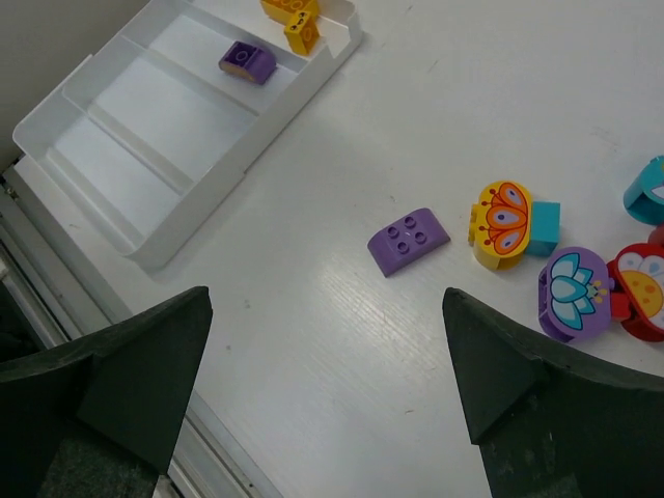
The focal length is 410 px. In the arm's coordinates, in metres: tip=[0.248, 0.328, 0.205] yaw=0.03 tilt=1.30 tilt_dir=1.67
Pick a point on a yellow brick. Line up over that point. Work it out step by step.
Yellow brick: pixel (301, 30)
Spot straight below the gripper: (398, 366)
Offset right in the picture ≈ -0.077 m
Offset up in the picture ≈ 0.337 m
Picture right, in the arm's axes = (cos(yaw), sin(yaw)) = (cos(0.03), sin(0.03)) = (1.000, 0.030)
Picture up, in the arm's axes = (-sin(yaw), cos(yaw)) = (-0.030, 1.000)
Move = offset right * picture right + offset up * picture up = -0.077 * (1.000, 0.030) + 0.337 * (-0.030, 1.000) = (-0.087, 0.335) m
Goal = tip + move = (0.248, 0.328) + (-0.087, 0.335) = (0.161, 0.663) m
Length of the move = sqrt((-0.087)^2 + 0.335^2) = 0.346 m
Already lined up (within 0.02 m)? 0.346 >= 0.02, so no
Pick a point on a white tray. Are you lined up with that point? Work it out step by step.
White tray: pixel (148, 134)
Spot straight below the gripper: (398, 366)
Offset right in the picture ≈ -0.272 m
Offset up in the picture ≈ 0.265 m
Picture right, in the arm's axes = (cos(yaw), sin(yaw)) = (cos(0.03), sin(0.03)) = (1.000, 0.030)
Picture up, in the arm's axes = (-sin(yaw), cos(yaw)) = (-0.030, 1.000)
Move = offset right * picture right + offset up * picture up = -0.272 * (1.000, 0.030) + 0.265 * (-0.030, 1.000) = (-0.280, 0.257) m
Goal = tip + move = (0.248, 0.328) + (-0.280, 0.257) = (-0.032, 0.585) m
Length of the move = sqrt((-0.280)^2 + 0.257^2) = 0.380 m
Lined up (within 0.02 m)? 0.380 >= 0.02, so no
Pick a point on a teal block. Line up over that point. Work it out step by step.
Teal block: pixel (545, 225)
Spot straight below the gripper: (398, 366)
Offset right in the picture ≈ 0.116 m
Offset up in the picture ≈ 0.091 m
Picture right, in the arm's axes = (cos(yaw), sin(yaw)) = (cos(0.03), sin(0.03)) = (1.000, 0.030)
Picture up, in the arm's axes = (-sin(yaw), cos(yaw)) = (-0.030, 1.000)
Move = offset right * picture right + offset up * picture up = 0.116 * (1.000, 0.030) + 0.091 * (-0.030, 1.000) = (0.113, 0.094) m
Goal = tip + move = (0.248, 0.328) + (0.113, 0.094) = (0.361, 0.422) m
Length of the move = sqrt(0.113^2 + 0.094^2) = 0.147 m
Already lined up (within 0.02 m)? 0.147 >= 0.02, so no
